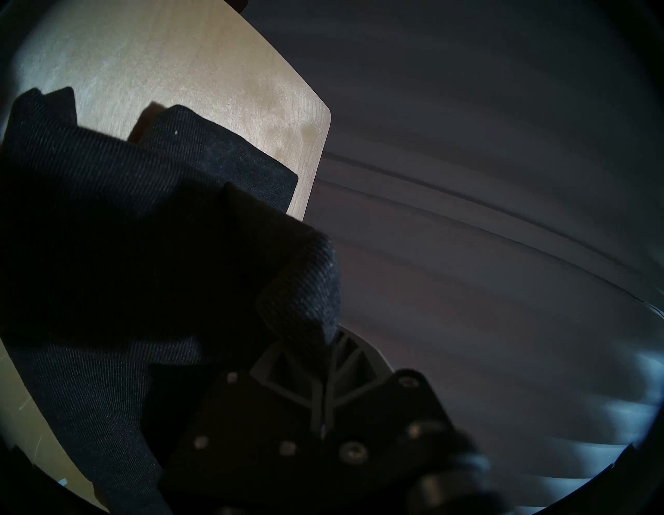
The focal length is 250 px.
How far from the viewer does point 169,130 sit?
12.0 cm

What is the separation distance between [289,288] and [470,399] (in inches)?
41.41

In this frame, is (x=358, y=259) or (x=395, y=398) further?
(x=358, y=259)

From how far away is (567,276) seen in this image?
67.1cm

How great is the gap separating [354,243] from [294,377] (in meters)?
0.81

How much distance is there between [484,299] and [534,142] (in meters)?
0.50

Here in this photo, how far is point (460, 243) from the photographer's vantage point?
0.77 meters

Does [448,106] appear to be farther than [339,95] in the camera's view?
No

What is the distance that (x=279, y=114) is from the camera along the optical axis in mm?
238

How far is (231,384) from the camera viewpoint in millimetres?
75

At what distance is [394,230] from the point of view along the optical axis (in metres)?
0.82

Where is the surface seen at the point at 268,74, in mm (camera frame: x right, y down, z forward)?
(-50, -157, 201)

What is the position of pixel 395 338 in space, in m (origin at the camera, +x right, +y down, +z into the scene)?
(0.247, 0.298, 0.893)

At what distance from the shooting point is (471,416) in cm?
84.4

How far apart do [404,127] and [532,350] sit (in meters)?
0.85

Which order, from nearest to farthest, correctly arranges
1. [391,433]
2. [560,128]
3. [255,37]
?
[391,433] < [255,37] < [560,128]

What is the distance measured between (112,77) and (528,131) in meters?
0.92

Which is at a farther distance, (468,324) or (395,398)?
(468,324)

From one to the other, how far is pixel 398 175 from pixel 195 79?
2.367ft

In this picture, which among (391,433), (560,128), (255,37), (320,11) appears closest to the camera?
(391,433)

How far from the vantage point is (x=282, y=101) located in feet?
0.77

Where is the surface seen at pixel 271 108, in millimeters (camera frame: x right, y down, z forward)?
(-51, -136, 224)

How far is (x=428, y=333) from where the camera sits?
0.85 metres
